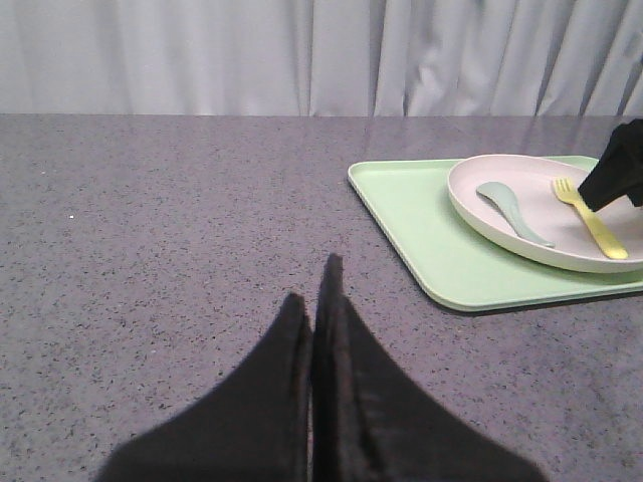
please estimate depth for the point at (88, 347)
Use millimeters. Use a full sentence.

The distance between the lens and the point at (88, 347) is 332 millimeters.

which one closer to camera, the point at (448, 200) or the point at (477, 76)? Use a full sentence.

Between the point at (448, 200) and the point at (477, 76), the one closer to the camera is the point at (448, 200).

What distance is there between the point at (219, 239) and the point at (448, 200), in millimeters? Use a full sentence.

The point at (219, 239) and the point at (448, 200) sit about 263 millimeters from each other.

